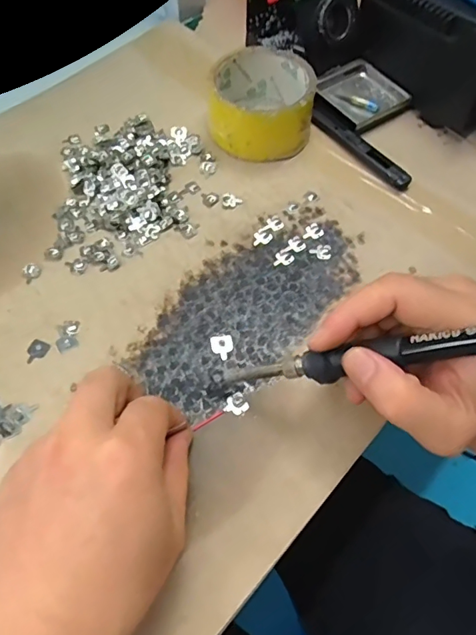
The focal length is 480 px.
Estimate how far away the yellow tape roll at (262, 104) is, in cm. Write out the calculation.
Endpoints: (262, 46), (262, 162)
Physical size ≈ 9.8 cm
Apparent size = 162 − 46 = 116 px
Depth = focal length × physical size ÷ apparent size = 480 × 9.8 ÷ 116 = 40.6 cm
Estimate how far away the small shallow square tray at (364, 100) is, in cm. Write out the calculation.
Endpoints: (336, 67), (390, 118)
Physical size ≈ 6.7 cm
Apparent size = √((390 − 336)² + (118 − 67)²) = 74 px
Depth = focal length × physical size ÷ apparent size = 480 × 6.7 ÷ 74 = 43.5 cm
